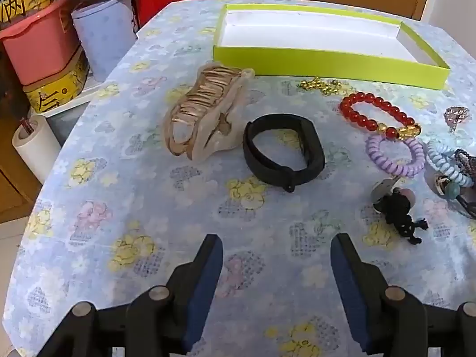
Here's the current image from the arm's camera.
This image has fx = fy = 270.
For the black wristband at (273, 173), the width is 54mm.
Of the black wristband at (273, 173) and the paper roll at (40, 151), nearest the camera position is the black wristband.
